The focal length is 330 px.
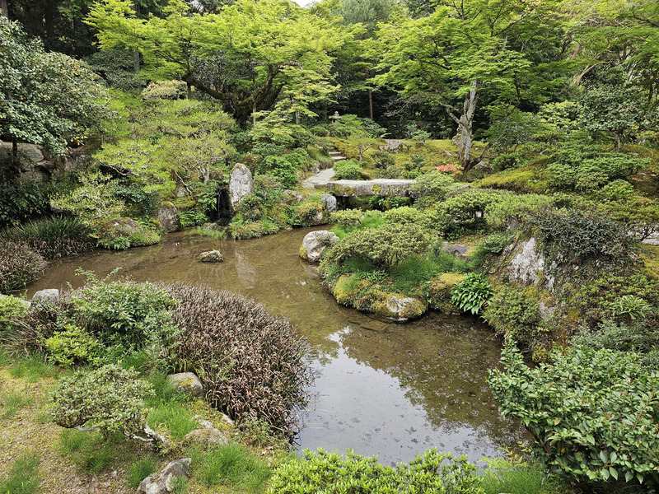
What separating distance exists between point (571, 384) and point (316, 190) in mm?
14265

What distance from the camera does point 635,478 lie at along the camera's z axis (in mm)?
2627

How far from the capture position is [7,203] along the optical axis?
35.8 feet

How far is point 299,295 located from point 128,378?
5.65m

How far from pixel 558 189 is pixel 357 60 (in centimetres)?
2171

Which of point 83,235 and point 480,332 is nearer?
point 480,332

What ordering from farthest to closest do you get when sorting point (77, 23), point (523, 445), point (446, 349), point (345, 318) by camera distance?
point (77, 23) > point (345, 318) > point (446, 349) > point (523, 445)

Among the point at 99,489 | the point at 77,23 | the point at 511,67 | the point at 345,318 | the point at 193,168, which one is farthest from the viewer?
the point at 77,23

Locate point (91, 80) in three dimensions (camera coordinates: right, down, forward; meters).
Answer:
(-9.49, -6.63, 13.09)

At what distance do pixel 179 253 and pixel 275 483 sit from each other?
1066cm

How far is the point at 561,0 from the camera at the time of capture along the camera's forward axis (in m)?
11.8

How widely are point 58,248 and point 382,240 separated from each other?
1073 cm

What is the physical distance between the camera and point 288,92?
17281 mm

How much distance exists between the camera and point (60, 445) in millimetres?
3461

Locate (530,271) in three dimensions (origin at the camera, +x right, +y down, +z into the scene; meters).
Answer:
(4.28, 0.52, 6.99)

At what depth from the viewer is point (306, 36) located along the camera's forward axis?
17.0m

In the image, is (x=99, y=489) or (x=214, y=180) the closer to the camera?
(x=99, y=489)

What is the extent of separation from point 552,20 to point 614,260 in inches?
453

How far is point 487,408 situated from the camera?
517 centimetres

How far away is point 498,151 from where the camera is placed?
15.3 meters

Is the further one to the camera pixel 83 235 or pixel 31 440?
pixel 83 235

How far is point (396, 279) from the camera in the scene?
8.65 m

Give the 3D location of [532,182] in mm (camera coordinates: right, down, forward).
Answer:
(6766, -2155, 10969)
